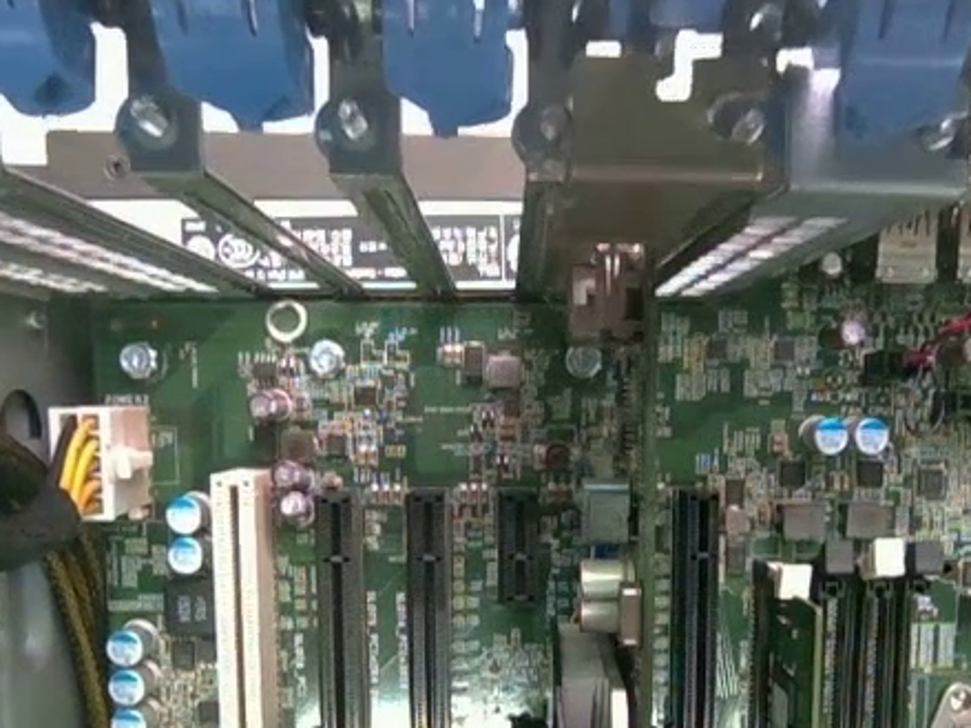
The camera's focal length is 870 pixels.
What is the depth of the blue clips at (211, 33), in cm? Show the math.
Actual size: about 1.2 cm
Edges: (162, 43), (301, 17)
Size in pixels = sqrt((301 - 162)^2 + (43 - 17)^2) = 141 px
Depth = focal length * actual size / size in pixels = 870 * 1.2 / 141 = 7.4 cm
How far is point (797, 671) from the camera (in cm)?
18.7
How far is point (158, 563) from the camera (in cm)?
19.9
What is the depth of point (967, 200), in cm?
17.4
